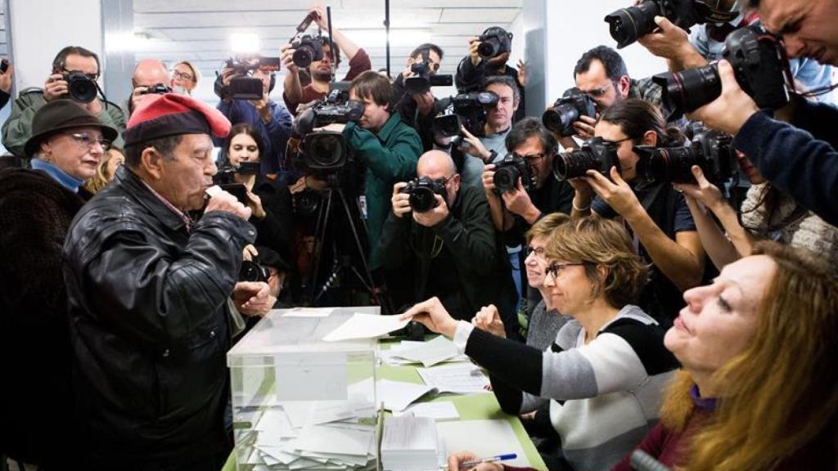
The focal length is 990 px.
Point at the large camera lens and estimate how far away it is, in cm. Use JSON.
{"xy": [689, 89], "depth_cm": 192.0}
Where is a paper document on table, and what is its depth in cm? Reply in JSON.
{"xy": [483, 439], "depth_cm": 234.2}
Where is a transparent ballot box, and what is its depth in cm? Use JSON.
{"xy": [304, 394], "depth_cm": 199.1}
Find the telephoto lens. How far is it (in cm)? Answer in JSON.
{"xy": [586, 160], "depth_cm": 251.7}
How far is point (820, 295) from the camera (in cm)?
166.8
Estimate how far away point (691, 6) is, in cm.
228.6
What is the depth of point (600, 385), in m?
2.17
